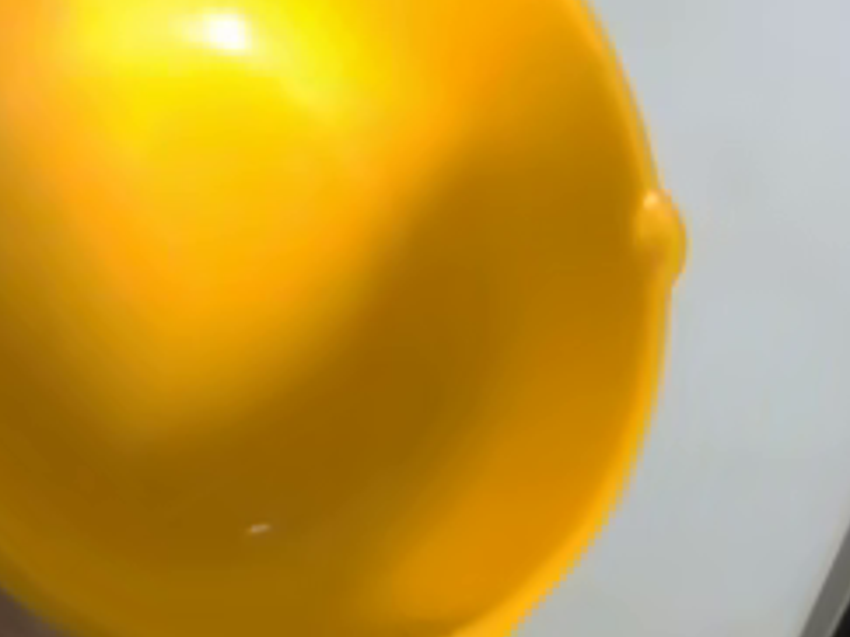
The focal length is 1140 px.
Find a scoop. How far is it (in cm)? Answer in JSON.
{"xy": [225, 278], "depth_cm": 10.0}
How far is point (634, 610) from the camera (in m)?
0.668
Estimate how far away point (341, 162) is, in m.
0.102
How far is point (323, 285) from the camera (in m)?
0.102
